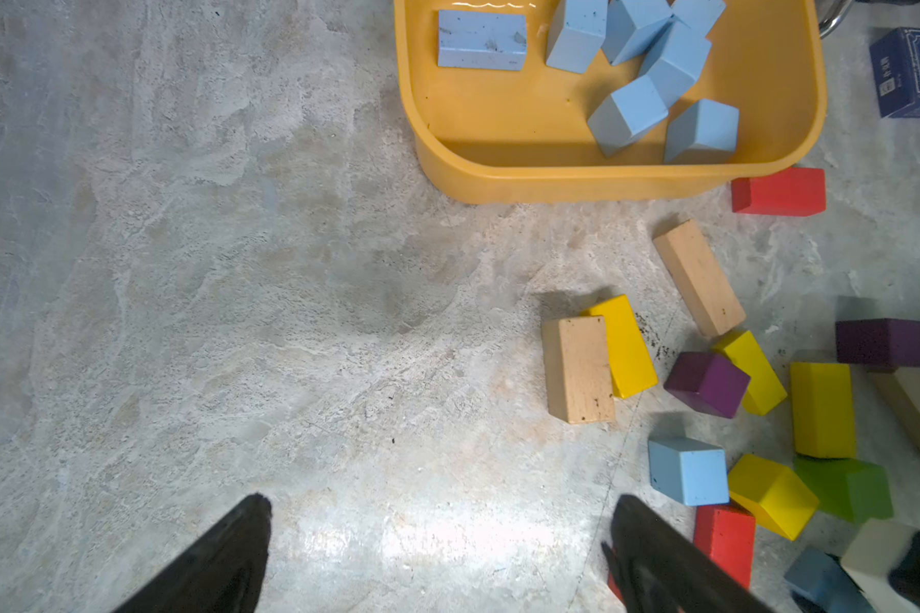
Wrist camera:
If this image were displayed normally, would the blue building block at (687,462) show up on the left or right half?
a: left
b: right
b
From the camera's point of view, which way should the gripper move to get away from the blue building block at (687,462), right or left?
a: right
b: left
b
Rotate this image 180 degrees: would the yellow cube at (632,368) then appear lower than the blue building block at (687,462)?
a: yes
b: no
a
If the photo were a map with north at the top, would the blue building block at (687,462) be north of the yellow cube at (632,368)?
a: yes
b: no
b
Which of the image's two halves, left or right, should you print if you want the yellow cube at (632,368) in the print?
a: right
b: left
a
